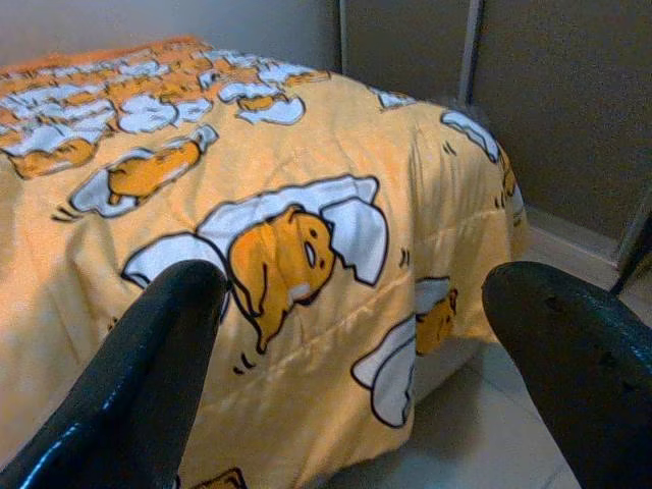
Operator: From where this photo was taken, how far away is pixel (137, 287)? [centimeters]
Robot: 40.4 centimeters.
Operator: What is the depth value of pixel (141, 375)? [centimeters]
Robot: 6.2 centimeters.
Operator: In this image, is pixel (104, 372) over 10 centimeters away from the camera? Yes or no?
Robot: No.
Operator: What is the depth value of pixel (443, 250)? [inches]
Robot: 23.3 inches.
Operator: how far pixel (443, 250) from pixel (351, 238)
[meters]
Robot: 0.168 meters.
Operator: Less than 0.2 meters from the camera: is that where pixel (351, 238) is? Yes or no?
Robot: No.
